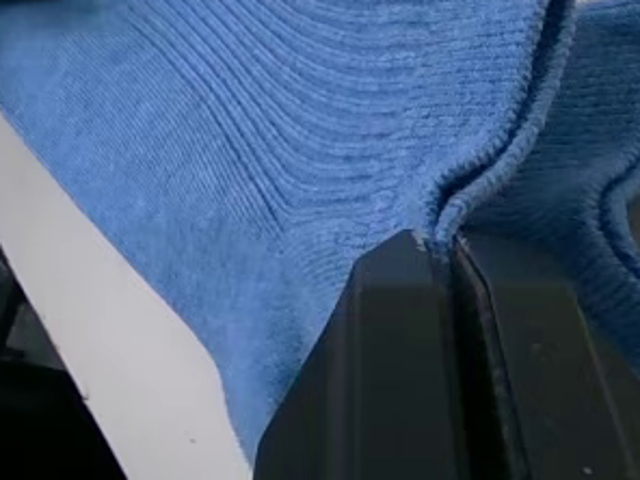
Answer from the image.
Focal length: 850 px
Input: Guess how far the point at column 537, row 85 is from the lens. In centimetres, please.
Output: Around 11.1 cm
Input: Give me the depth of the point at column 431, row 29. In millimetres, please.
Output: Around 132 mm
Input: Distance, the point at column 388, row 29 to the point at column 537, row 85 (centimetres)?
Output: Around 3.9 cm
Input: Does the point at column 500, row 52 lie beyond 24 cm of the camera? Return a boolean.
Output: False
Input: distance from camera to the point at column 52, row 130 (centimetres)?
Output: Around 22.9 cm
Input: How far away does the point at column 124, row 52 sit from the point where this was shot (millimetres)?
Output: Around 214 mm
